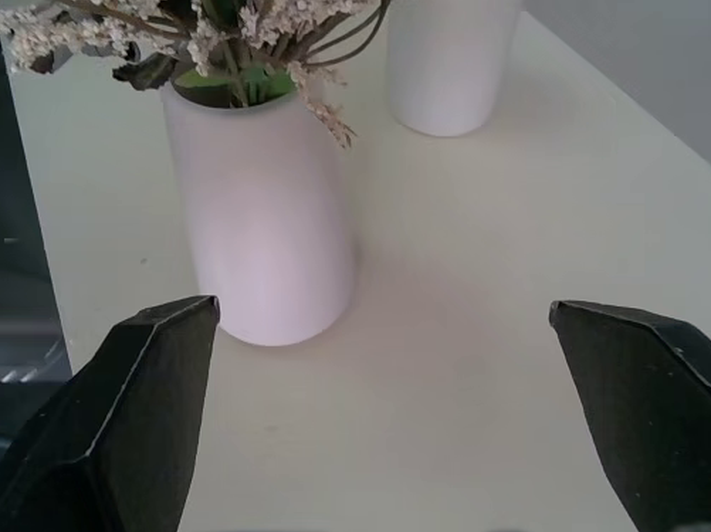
Range to the surface at column 78, row 30, in inches? Use a full sentence.
Answer:
From the lens, the surface at column 78, row 30 is about 4.9 inches away.
which is deeper the surface at column 266, row 197 or the surface at column 257, row 31
Use a full sentence.
Answer:
Between the surface at column 266, row 197 and the surface at column 257, row 31, the more distant from the lens is the surface at column 266, row 197.
What's the 3D distance the surface at column 266, row 197 to the surface at column 257, row 31, in inches? Use a full sentence.
Answer:
distance from the surface at column 266, row 197 to the surface at column 257, row 31 is roughly 2.9 inches
What's the range from the camera to the surface at column 674, row 512, in inches? Use a full sentence.
Answer:
The surface at column 674, row 512 sits 2.9 inches from the camera.
Depth reading at the surface at column 128, row 413, in inches? Use a full sentence.
Answer:
In camera coordinates, the surface at column 128, row 413 has a depth of 2.5 inches.
For this photo, is the surface at column 640, row 392 or the surface at column 250, row 230 closer to the camera? Use a full sentence.
Answer:
In the comparison between the surface at column 640, row 392 and the surface at column 250, row 230, the closer to the camera is the surface at column 640, row 392.
Compute the norm of the vector from the surface at column 250, row 230 to the surface at column 674, row 512. Give it in inches. Use a full sentence.
Answer:
The surface at column 250, row 230 and the surface at column 674, row 512 sit about 6.6 inches from each other.
